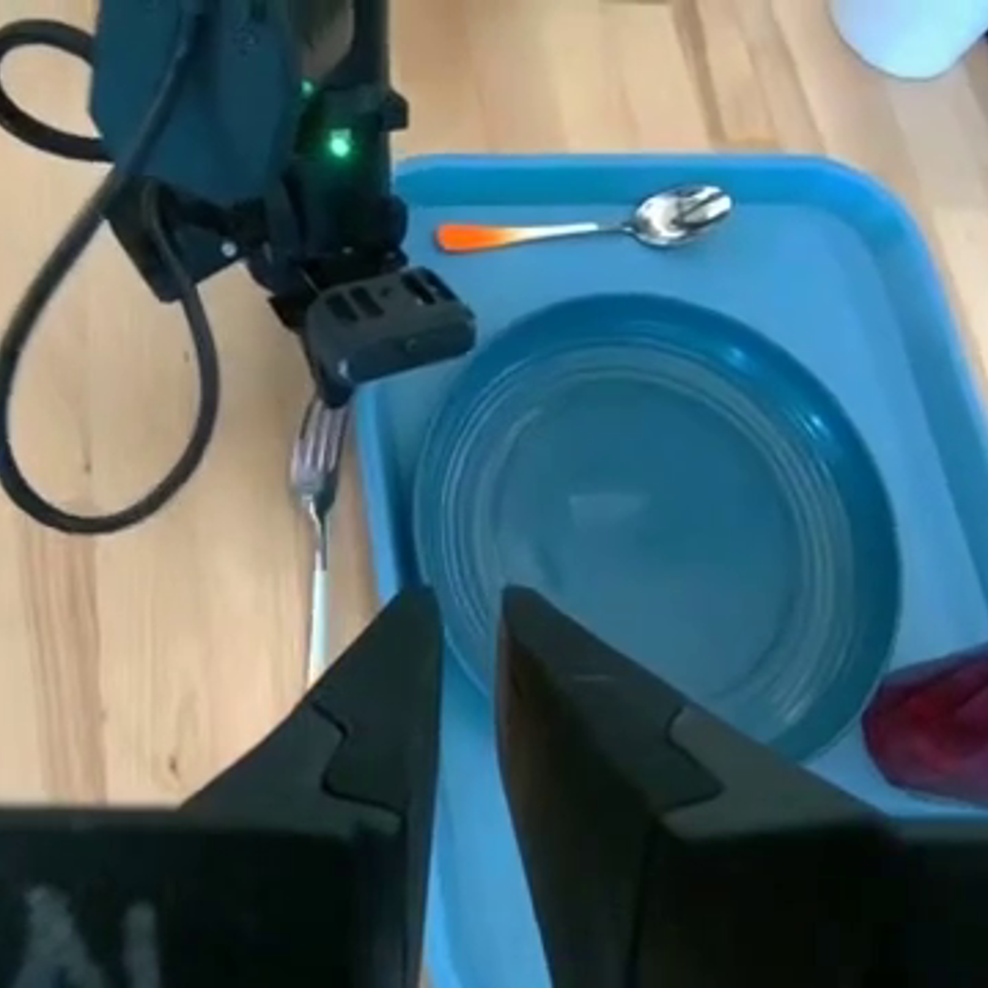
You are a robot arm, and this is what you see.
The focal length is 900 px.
<question>How far would my fingertips travel in a straight line to get to the fork at pixel x=314, y=467?
a: 21.0 cm
b: 77.9 cm
c: 50.3 cm
d: 32.5 cm</question>
<answer>d</answer>
